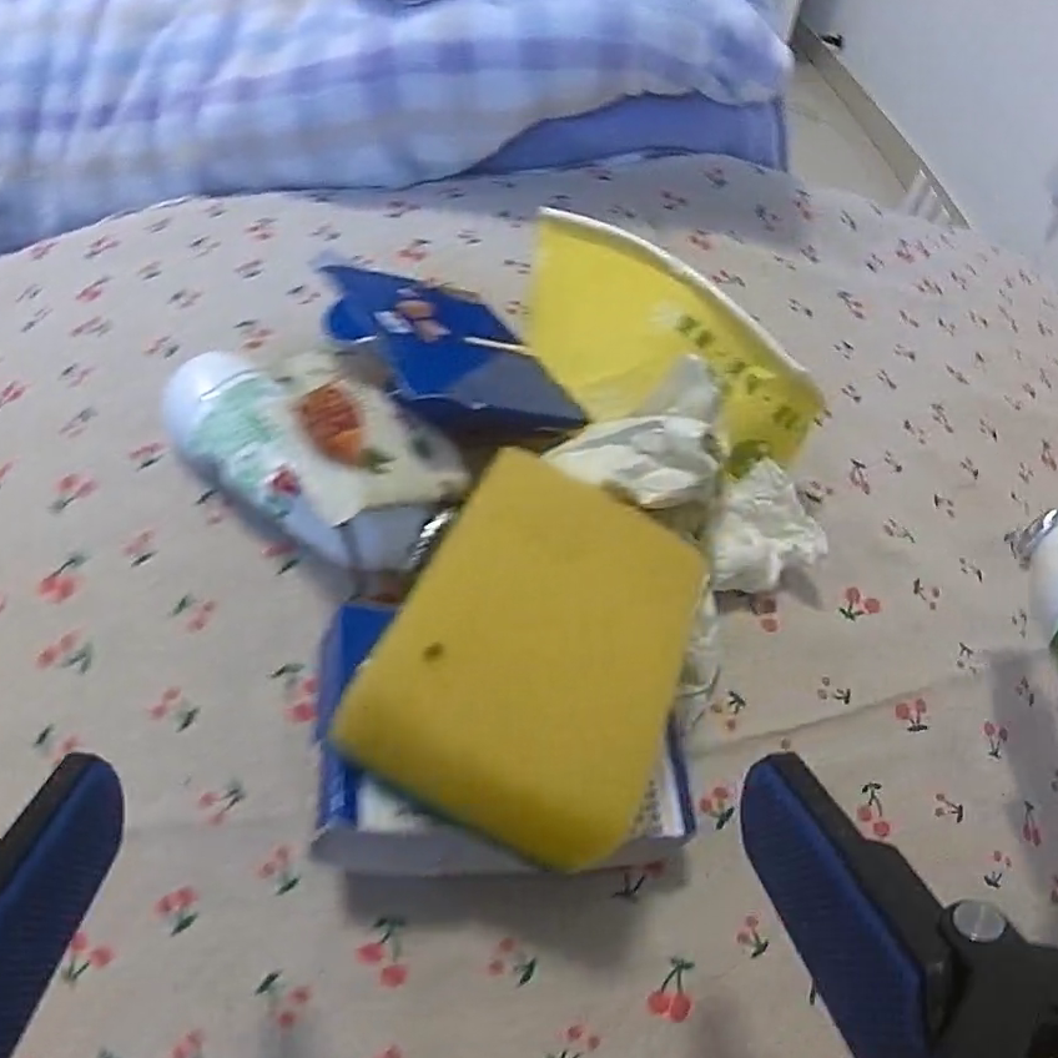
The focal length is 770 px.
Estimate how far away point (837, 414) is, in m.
0.299
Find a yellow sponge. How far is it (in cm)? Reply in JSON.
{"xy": [519, 691], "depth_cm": 14.1}
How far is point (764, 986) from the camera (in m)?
0.170
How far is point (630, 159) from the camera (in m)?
0.379
